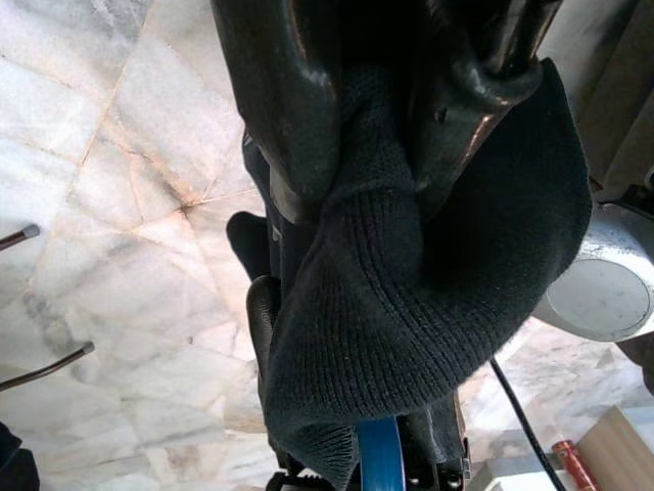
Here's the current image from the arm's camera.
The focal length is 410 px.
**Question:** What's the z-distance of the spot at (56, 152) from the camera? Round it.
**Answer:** About 78 cm

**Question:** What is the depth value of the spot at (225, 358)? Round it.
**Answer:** About 126 cm

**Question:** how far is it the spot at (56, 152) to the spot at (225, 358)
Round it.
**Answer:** About 74 cm

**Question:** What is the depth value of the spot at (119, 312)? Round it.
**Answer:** About 106 cm

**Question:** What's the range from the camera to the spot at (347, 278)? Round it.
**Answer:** About 7 cm

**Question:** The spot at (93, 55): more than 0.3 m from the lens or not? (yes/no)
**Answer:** Yes

